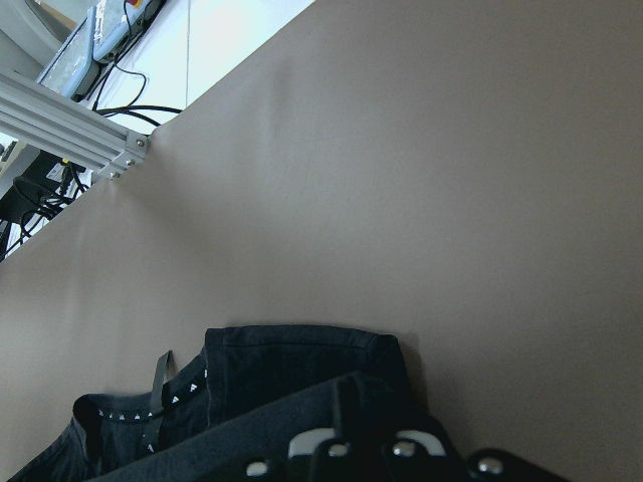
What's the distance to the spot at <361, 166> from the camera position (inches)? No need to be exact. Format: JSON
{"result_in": 13}
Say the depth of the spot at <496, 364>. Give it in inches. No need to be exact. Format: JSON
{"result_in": 9}
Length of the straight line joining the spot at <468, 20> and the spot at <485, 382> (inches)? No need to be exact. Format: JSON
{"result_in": 9}
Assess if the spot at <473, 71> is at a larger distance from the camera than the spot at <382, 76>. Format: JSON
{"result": false}
